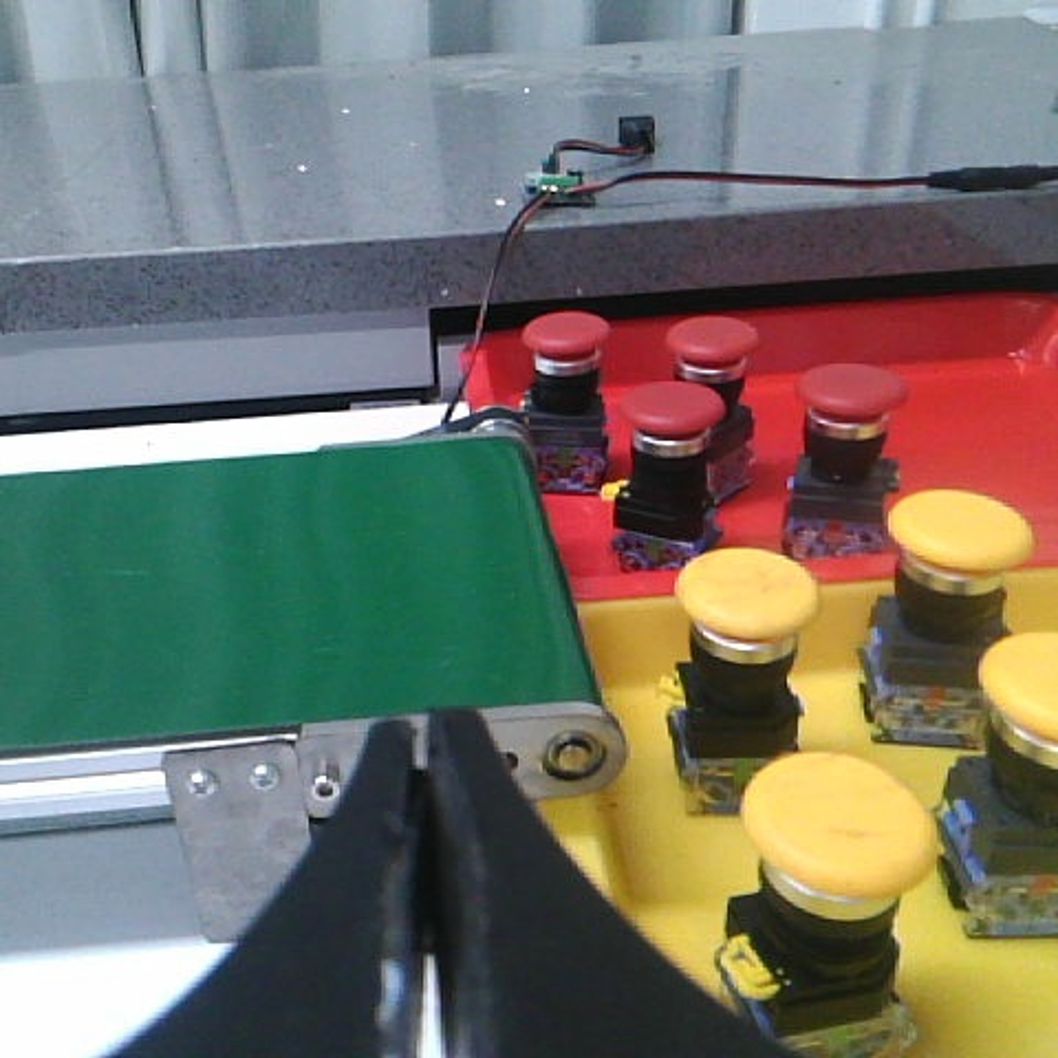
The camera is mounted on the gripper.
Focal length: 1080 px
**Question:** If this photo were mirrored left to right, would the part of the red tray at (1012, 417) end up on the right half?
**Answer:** no

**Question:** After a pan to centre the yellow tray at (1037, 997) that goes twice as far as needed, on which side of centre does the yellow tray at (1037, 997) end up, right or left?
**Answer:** left

